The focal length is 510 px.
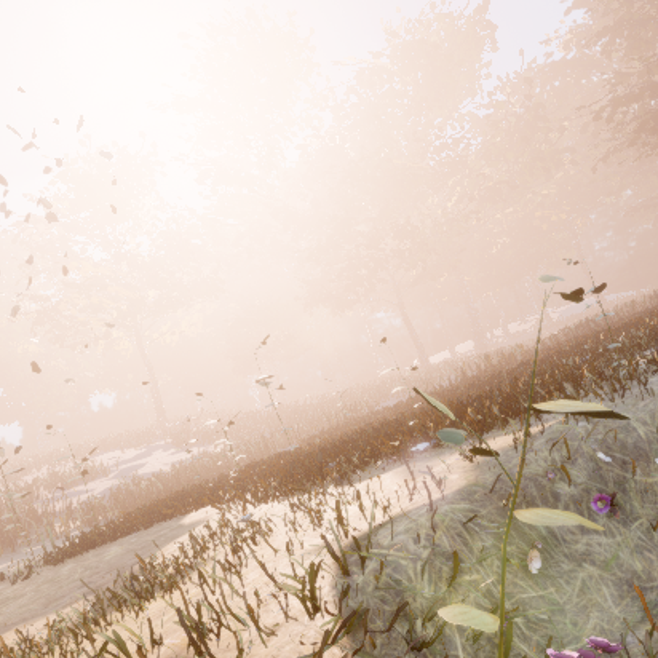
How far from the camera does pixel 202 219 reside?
177ft

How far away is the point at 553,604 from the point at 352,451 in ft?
17.4

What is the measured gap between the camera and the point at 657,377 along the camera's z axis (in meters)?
5.59

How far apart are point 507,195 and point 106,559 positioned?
5271 centimetres

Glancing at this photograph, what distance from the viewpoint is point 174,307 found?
4905 centimetres

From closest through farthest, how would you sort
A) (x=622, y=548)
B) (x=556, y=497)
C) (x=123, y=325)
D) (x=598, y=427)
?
1. (x=622, y=548)
2. (x=556, y=497)
3. (x=598, y=427)
4. (x=123, y=325)

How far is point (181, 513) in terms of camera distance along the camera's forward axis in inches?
447

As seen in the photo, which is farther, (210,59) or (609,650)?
(210,59)

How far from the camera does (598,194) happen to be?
62.9m

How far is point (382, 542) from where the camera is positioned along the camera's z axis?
3.54 meters

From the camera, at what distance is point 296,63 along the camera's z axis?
5941cm

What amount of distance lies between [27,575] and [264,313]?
4617 centimetres

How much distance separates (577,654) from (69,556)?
1224 centimetres

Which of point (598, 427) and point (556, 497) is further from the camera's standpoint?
point (598, 427)

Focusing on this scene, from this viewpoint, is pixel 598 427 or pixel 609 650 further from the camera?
pixel 598 427

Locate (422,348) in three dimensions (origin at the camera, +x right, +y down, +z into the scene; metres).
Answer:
(9.27, 2.19, 49.63)

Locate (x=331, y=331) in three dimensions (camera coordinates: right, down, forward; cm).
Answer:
(63, 84, 8059)

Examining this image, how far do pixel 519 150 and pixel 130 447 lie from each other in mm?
45247

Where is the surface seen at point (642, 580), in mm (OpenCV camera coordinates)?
(2311, 1850, 3392)

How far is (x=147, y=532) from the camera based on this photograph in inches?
430

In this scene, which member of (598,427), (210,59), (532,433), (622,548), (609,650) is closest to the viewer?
(609,650)

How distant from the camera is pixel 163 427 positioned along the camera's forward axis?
47119mm

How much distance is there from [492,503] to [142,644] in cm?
292
